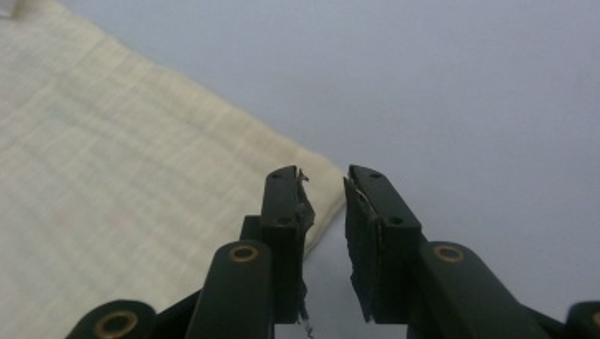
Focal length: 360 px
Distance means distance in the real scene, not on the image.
How far is point <9, 174> from point <450, 119>?

202 millimeters

Report the depth value at point <450, 119>.

160 millimeters

Tell me how far into the scene point <9, 174> sits, measured from the camera.

162 millimeters

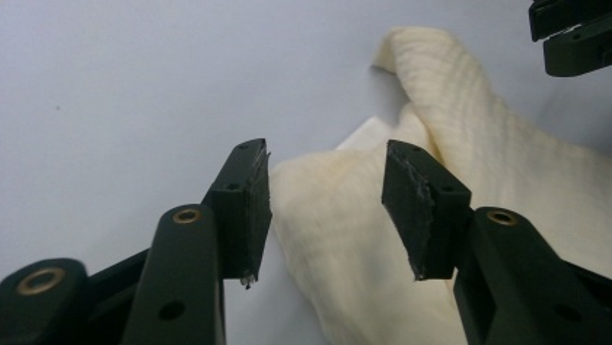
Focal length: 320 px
How far is point <107, 93> from point <309, 216>?

165 millimeters

Report the depth value at point <107, 93>.

216 millimeters

Tell me how far into the scene point <309, 216> sits, measured from the camera.

173 millimeters

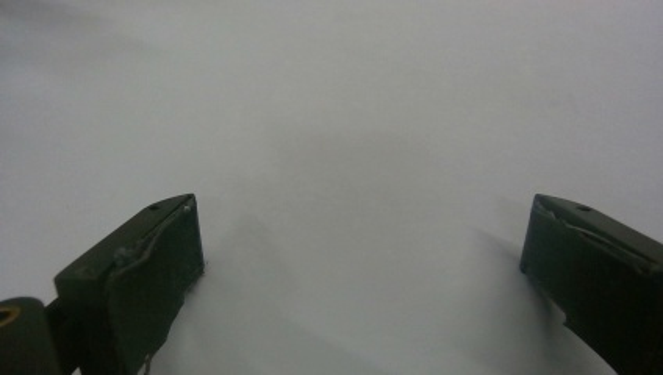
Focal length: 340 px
How far is point <318, 308> from point <83, 225>?

80 millimeters

Report the depth value at point <83, 225>.

107 millimeters

Tell me how far into the scene point <587, 338> sits, measured from the camera.

65 millimeters

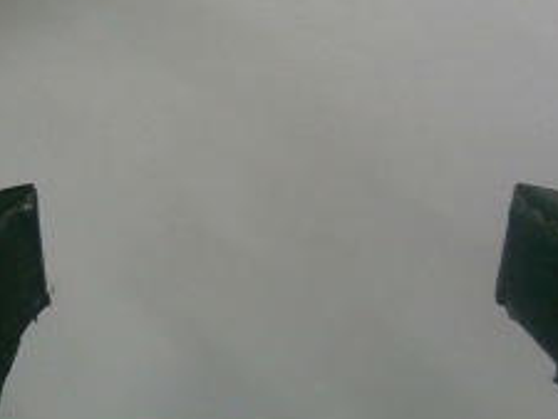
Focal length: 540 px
How far is point <497, 378> from point <58, 97>?

223 millimeters

Report the depth value at point <38, 115>.

250 millimeters

Tell me how far into the scene point <380, 33> sits, measured from the camera.

287 millimeters

